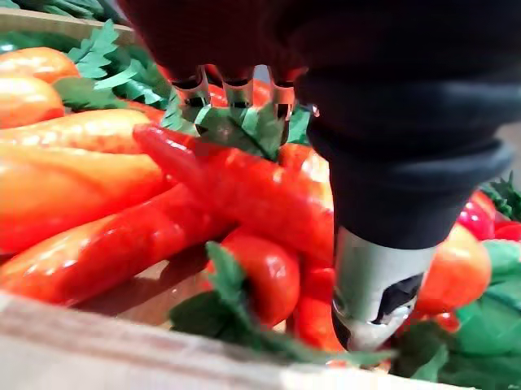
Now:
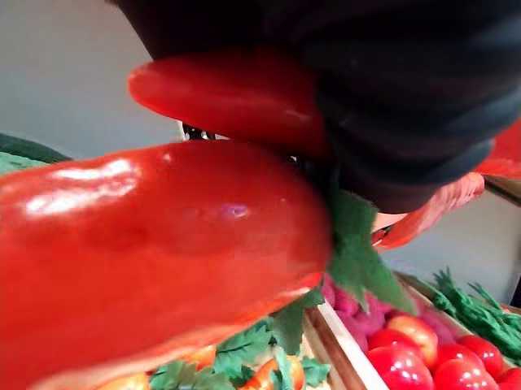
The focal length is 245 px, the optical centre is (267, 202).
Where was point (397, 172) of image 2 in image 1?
moved
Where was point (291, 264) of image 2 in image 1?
moved
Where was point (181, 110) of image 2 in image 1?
moved
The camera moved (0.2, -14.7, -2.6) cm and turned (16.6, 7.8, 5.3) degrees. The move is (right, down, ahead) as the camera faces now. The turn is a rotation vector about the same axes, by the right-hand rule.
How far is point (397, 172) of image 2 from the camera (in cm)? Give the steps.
In image 1: it moved, so can't triangulate
Depth by eye: about 6.6 cm
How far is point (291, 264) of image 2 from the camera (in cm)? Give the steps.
In image 1: it moved, so can't triangulate
Depth by eye: about 7.4 cm
